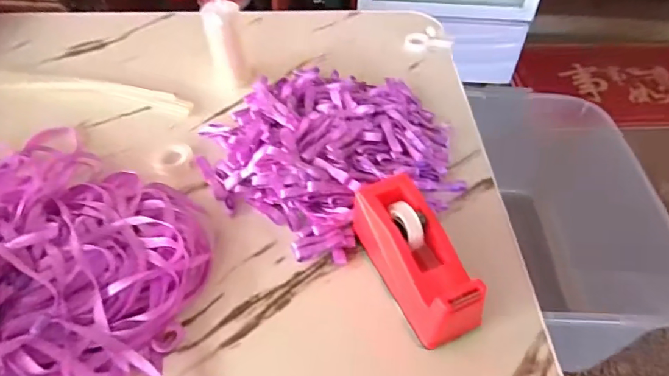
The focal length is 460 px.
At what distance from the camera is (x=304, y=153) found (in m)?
0.516

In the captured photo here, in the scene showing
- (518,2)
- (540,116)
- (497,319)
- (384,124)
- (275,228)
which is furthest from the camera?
(518,2)

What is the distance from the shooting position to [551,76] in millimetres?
2049

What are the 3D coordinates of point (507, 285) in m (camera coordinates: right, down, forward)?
(0.168, 0.095, 0.447)

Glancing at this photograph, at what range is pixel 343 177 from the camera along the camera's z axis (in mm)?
494

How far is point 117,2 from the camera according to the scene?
71.47 inches

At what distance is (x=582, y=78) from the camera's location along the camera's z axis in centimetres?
202.9

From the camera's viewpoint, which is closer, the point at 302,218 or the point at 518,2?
the point at 302,218

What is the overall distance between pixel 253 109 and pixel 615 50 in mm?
2135

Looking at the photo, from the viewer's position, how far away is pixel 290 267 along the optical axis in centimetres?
46.0

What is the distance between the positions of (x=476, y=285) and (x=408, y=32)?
0.507 metres

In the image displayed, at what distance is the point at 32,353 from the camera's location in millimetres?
359

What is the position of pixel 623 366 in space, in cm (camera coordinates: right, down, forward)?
(72.0, 44.6, 114.2)

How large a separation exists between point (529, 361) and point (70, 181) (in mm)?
505

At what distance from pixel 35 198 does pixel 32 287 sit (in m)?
0.111

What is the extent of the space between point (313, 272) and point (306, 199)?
7.8cm

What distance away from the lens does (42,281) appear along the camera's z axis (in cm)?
39.7

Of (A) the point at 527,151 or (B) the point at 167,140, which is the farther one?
(A) the point at 527,151

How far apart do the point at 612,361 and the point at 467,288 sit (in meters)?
1.030

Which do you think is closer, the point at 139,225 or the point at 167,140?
the point at 139,225

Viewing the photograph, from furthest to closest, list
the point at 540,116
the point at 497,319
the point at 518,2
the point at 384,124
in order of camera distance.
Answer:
the point at 518,2, the point at 540,116, the point at 384,124, the point at 497,319

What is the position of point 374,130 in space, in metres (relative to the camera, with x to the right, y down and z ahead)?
(0.048, -0.069, 0.553)

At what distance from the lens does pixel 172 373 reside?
389 millimetres
